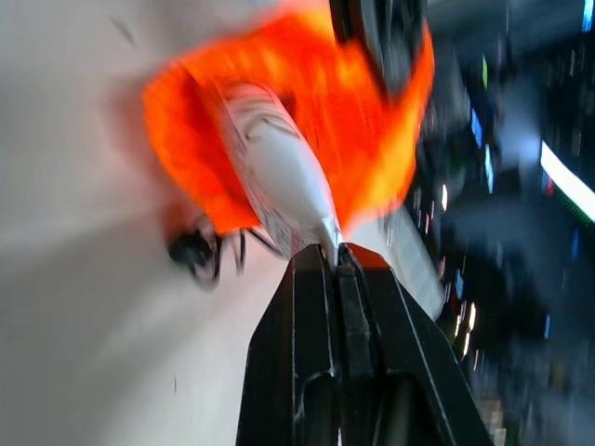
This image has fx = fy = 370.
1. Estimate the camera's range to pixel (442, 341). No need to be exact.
0.06 m
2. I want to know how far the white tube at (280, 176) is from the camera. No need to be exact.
0.10 m
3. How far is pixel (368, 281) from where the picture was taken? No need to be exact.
0.07 m
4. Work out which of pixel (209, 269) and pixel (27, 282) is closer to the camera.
Pixel (27, 282)
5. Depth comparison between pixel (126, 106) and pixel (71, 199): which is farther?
Pixel (126, 106)
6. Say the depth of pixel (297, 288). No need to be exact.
0.07 m
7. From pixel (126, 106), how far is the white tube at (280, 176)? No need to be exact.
0.08 m
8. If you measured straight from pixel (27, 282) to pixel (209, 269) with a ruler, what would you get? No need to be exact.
0.07 m
